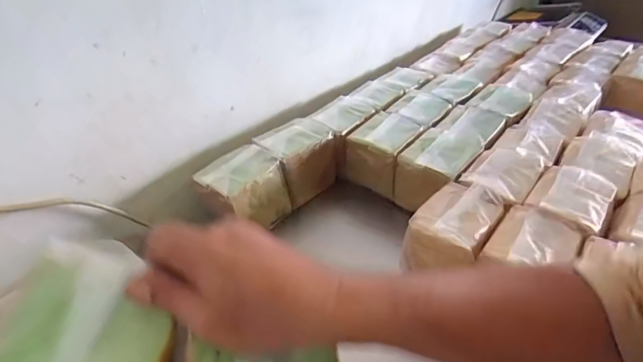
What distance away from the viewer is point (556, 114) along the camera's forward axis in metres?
0.839

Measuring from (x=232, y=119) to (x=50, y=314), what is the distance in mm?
1679

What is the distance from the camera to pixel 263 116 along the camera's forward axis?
2.005m

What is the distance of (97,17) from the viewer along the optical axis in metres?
0.572

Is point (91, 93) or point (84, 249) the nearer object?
point (84, 249)

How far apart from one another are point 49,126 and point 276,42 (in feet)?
3.539

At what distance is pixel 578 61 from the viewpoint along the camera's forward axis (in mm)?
1071

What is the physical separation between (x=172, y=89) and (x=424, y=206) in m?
0.464

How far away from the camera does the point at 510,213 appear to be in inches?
24.18

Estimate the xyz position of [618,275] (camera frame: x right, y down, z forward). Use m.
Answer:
(0.193, 0.062, 0.266)

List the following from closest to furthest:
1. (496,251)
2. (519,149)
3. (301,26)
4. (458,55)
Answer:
1. (496,251)
2. (519,149)
3. (458,55)
4. (301,26)

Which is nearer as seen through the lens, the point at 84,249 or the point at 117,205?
the point at 84,249

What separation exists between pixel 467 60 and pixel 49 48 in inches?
37.23

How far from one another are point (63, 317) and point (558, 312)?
29.9cm

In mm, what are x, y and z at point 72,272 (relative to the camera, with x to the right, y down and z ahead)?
(-156, 57, 257)

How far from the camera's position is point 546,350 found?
9.56 inches

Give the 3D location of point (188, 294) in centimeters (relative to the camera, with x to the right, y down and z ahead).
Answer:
(-7.7, 6.5, 23.7)

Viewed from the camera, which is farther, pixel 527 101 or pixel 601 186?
pixel 527 101

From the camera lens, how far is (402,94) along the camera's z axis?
941 mm

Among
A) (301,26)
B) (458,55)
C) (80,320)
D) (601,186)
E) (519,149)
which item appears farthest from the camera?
(301,26)

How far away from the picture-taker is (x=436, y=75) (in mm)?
1025

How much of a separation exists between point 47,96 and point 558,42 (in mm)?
1247

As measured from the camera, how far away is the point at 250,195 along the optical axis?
2.279 feet
